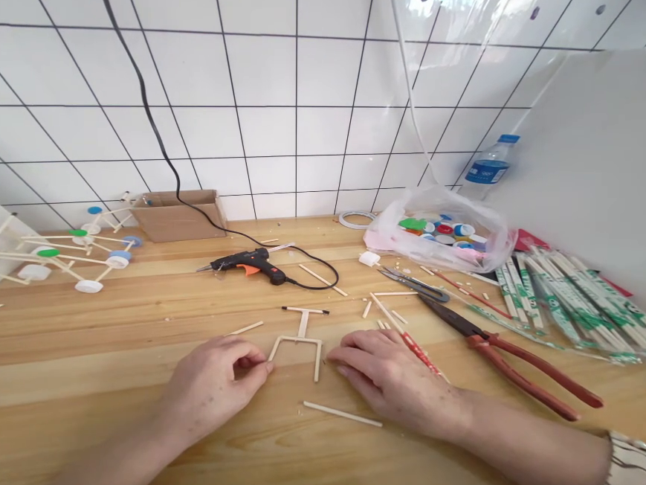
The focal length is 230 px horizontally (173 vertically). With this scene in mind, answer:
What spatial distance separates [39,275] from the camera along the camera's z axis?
13.20 inches

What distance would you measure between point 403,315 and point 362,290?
74 millimetres

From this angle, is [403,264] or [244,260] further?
[403,264]

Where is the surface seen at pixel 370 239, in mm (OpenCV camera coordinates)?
(90, -6, 467)

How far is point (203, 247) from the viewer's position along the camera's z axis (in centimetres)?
45.7

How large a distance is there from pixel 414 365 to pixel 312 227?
0.392 meters

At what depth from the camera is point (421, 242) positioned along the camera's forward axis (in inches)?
17.01

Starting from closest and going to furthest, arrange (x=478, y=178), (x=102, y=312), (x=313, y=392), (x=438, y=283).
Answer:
(x=313, y=392)
(x=102, y=312)
(x=438, y=283)
(x=478, y=178)

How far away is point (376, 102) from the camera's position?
42.6 centimetres

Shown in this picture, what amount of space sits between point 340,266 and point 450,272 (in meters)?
0.192

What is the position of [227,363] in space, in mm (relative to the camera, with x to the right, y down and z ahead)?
(-89, 149, 201)

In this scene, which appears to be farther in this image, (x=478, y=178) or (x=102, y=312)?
(x=478, y=178)

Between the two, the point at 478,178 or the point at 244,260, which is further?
the point at 478,178

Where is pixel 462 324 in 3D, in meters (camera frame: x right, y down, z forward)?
(0.182, 0.144, 0.319)

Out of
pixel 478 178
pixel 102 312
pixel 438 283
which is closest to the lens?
pixel 102 312

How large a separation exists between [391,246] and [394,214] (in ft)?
0.260

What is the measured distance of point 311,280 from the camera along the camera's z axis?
0.376m

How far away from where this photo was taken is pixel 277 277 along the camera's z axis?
1.177 ft

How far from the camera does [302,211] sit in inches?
22.56

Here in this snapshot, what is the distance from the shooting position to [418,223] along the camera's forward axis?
51.6cm

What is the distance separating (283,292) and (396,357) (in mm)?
196

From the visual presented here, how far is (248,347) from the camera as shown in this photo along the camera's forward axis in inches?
9.12

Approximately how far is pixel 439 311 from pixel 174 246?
1.628ft
